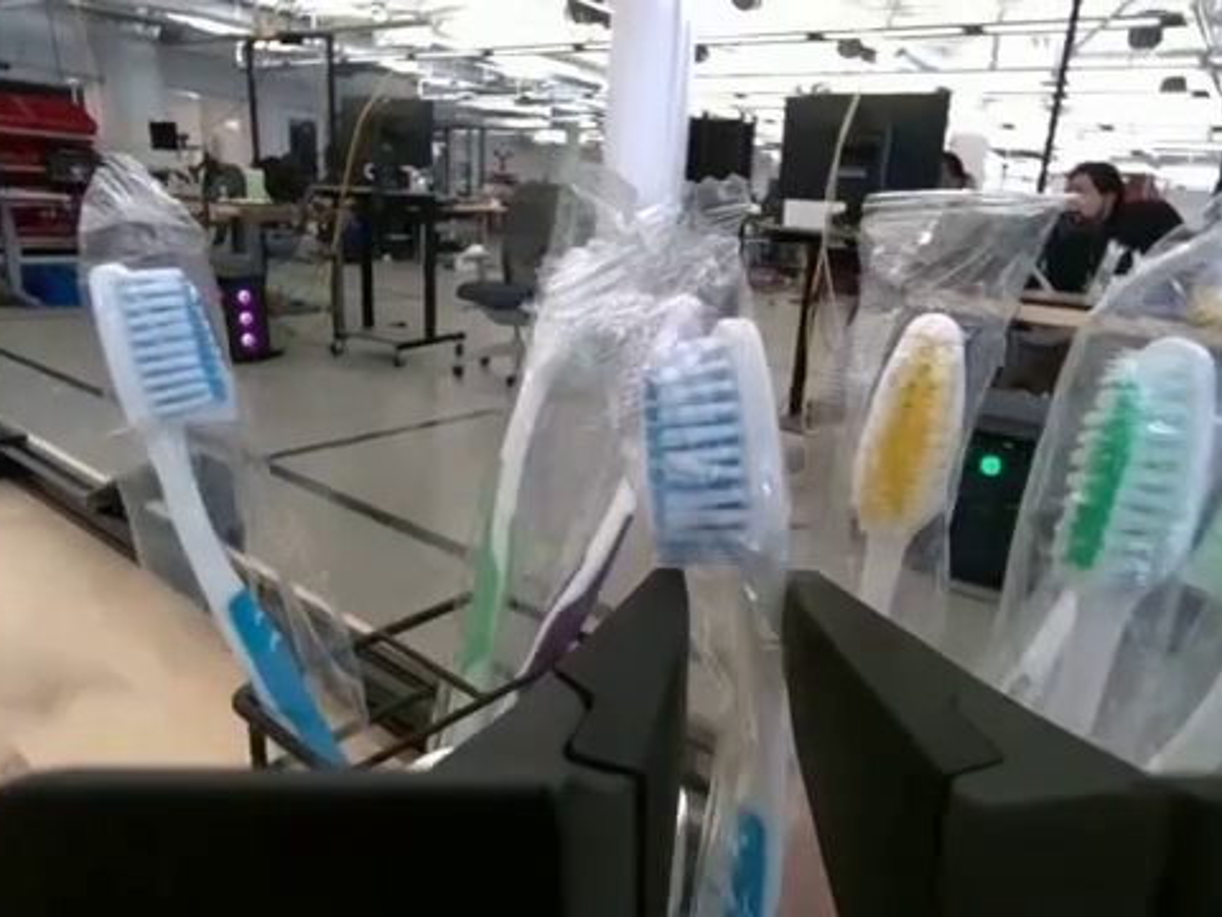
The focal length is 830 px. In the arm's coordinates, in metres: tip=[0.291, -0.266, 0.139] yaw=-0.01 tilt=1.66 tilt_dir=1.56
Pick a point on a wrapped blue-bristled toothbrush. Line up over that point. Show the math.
Wrapped blue-bristled toothbrush: at (709, 447)
Spot straight below the gripper: (737, 600)
Error right in the image: about -0.005 m
Error up in the image: about 0.003 m
Image right, in the arm's axes = (cos(yaw), sin(yaw)) = (cos(-0.01), sin(-0.01)) = (1.000, -0.010)
Image up, in the arm's axes = (-sin(yaw), cos(yaw)) = (0.010, 1.000)
Move = error right * image right + error up * image up = -0.005 * (1.000, -0.010) + 0.003 * (0.010, 1.000) = (-0.005, 0.003) m
Goal = tip + move = (0.291, -0.266) + (-0.005, 0.003) = (0.286, -0.263) m
Distance to move = sqrt((-0.005)^2 + 0.003^2) = 0.006 m
Lined up to begin with (within 0.02 m)? 0.006 < 0.02, so yes
